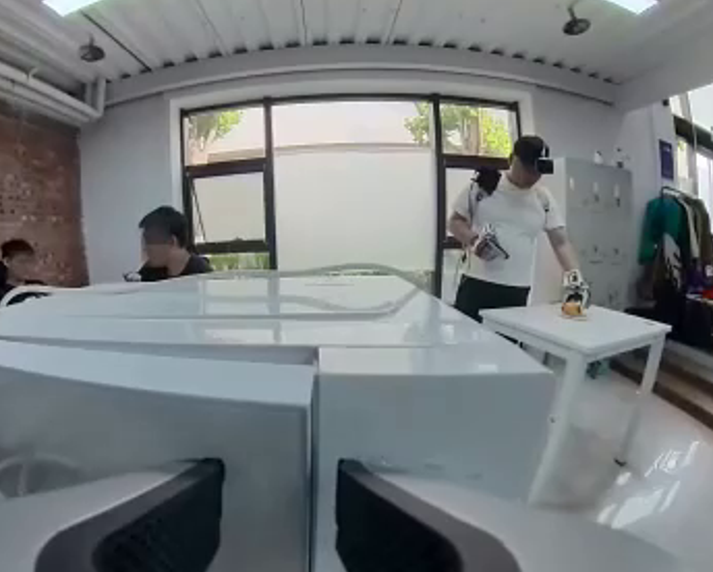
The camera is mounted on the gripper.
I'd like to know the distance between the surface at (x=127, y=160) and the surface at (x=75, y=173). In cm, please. ~63.6 centimetres
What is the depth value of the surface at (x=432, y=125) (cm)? ~316.8 centimetres
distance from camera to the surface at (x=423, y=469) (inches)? ~4.9 inches
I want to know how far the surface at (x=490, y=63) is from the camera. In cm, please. ~276.2 centimetres
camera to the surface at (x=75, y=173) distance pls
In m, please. ~2.405 metres
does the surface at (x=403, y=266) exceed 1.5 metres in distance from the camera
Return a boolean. true
